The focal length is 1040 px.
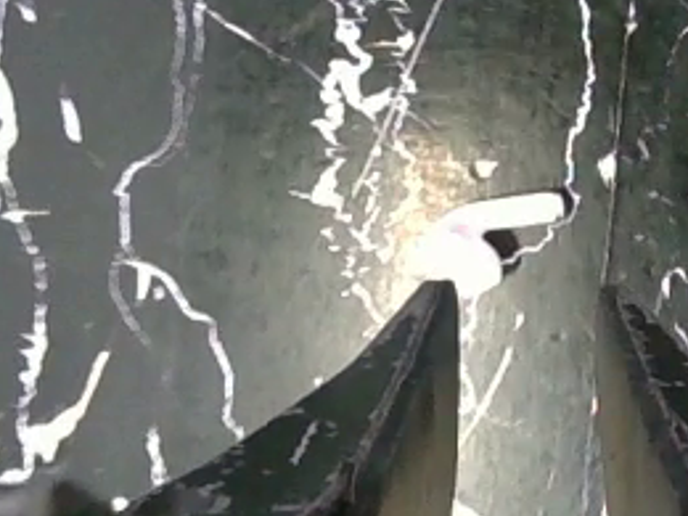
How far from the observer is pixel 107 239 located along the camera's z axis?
26.1 cm

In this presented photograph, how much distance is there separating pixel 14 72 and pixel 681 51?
15.9cm

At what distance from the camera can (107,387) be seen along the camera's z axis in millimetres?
268

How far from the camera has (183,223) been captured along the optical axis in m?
0.252

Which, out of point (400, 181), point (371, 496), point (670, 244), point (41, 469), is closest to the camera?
point (371, 496)

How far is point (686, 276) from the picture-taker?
0.207 metres

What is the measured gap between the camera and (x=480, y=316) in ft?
0.744

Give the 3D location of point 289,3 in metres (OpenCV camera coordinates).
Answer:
(-0.012, -0.056, 0.232)

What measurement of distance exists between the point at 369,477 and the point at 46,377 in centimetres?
20.5

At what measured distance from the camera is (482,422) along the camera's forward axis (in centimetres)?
23.1

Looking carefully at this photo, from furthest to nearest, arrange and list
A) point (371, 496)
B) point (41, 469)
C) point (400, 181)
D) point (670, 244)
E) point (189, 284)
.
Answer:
point (41, 469) → point (189, 284) → point (400, 181) → point (670, 244) → point (371, 496)

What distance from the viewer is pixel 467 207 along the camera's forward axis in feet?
0.734

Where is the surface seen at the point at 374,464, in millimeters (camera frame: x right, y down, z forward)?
(3, 17, 87)

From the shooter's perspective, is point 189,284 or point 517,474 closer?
point 517,474

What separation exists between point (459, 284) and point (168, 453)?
0.086 m

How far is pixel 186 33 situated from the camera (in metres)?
0.244

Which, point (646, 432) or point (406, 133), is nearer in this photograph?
point (646, 432)

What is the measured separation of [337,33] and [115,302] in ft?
0.284

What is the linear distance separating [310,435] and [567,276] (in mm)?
133

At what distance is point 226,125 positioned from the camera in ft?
0.799

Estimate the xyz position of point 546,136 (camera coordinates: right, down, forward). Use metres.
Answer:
(0.042, -0.025, 0.214)

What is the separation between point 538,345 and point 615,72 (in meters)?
0.061

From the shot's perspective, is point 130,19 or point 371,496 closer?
point 371,496
